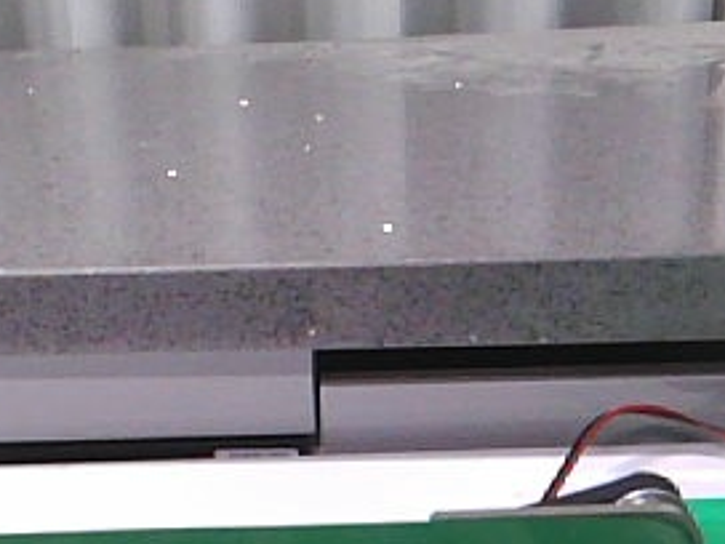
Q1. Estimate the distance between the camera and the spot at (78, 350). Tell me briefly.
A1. Roughly 22.2 inches.

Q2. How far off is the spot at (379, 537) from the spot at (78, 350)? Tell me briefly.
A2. 8.8 inches

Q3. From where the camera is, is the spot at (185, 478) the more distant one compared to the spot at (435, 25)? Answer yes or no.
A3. no

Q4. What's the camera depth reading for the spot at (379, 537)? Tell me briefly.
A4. 15.2 inches from the camera.

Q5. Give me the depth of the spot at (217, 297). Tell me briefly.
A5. 21.9 inches from the camera.

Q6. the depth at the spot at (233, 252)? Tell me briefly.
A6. Close to 22.5 inches.

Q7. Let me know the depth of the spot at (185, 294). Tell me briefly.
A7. Roughly 21.8 inches.

